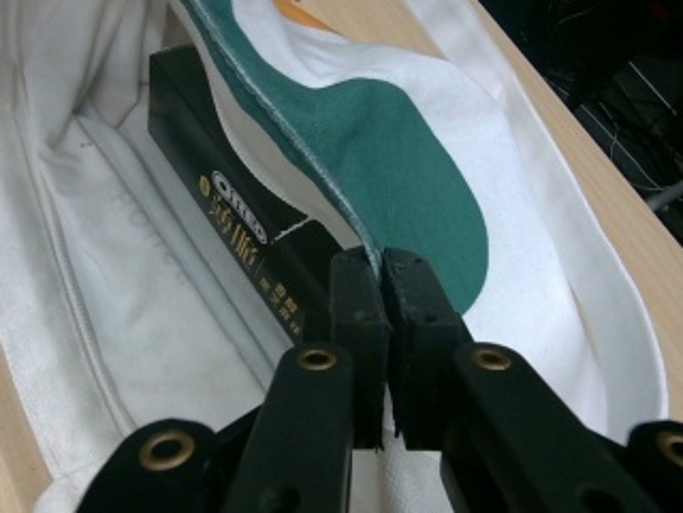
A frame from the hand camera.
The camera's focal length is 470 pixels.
Tell me which of the spot at 203,353 and the spot at 139,80 is more distant from the lens. The spot at 139,80.
Which object, the spot at 240,125 or the black box at 237,240, has more distance to the camera? The black box at 237,240.
Of the spot at 99,420 and the spot at 404,266, which one is farther from the camera? The spot at 99,420.
What distance is the spot at 152,135 from the camera at? A rough figure will do. Roughly 0.24 m.
Camera-to-spot at 103,263 range? A rough figure will do. Roughly 0.19 m.
